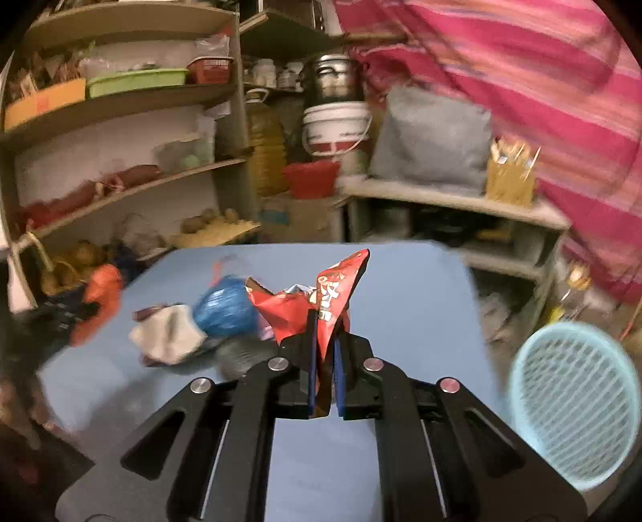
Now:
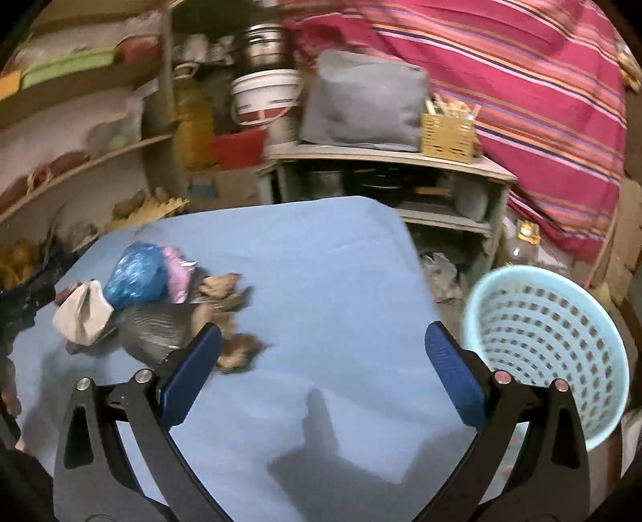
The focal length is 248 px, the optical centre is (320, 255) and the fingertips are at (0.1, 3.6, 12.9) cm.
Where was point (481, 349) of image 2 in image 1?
[521, 396]
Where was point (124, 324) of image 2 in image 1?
[225, 355]
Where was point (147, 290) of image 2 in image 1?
[240, 324]
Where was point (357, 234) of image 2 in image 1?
[428, 285]
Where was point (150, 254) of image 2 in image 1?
[244, 291]
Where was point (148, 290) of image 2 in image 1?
[241, 323]
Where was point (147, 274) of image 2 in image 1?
[241, 309]
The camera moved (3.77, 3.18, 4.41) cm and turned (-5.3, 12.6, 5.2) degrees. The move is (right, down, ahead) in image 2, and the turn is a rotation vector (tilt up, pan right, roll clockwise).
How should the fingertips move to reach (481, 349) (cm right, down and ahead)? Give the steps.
Same point in image 1: (521, 396)
Lens distortion: too large to triangulate
Depth by eye ≈ 16.0 cm
Right of the camera ≈ 13.0 cm
Down from the camera ≈ 7.6 cm
From the fingertips = (right, down, depth) − fingertips = (13.0, 7.6, 16.0) − (0.1, 3.6, 12.9) = (12.9, 4.0, 3.1) cm
Between the fingers? no
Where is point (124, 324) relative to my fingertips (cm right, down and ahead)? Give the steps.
Same point in image 1: (225, 355)
Lens distortion: too large to triangulate
Depth by eye ≈ 17.5 cm
Right of the camera ≈ -18.8 cm
Down from the camera ≈ 6.6 cm
From the fingertips = (right, down, depth) − fingertips = (-18.8, 6.6, 17.5) − (0.1, 3.6, 12.9) = (-18.9, 3.0, 4.6) cm
Between the fingers? no
